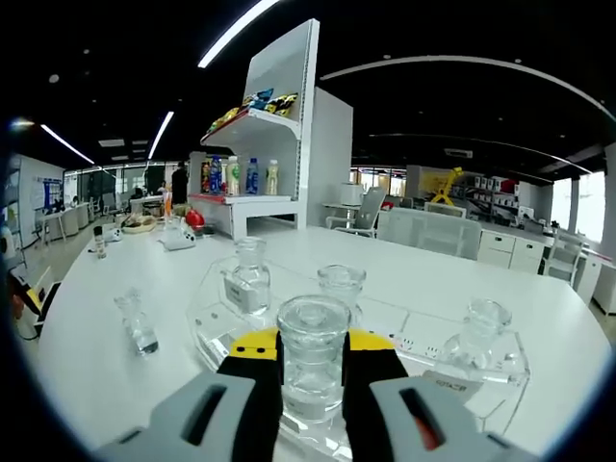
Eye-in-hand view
ok so the spot at column 166, row 300 and the spot at column 169, row 204, which one is further away from the camera in this shot
=> The spot at column 169, row 204
The spot at column 186, row 307 or the spot at column 298, row 185, which one's closer?
=> The spot at column 186, row 307
Answer this for the image: the spot at column 465, row 220 closer to the camera than the spot at column 334, row 335? Reply YES or NO.
=> NO
What's the depth of the spot at column 443, row 149 in this frame?
=> 179.3 in
Not the pixel distance, the real one: how far is the spot at column 334, row 335 from the spot at column 443, row 149?
=> 244.0 in
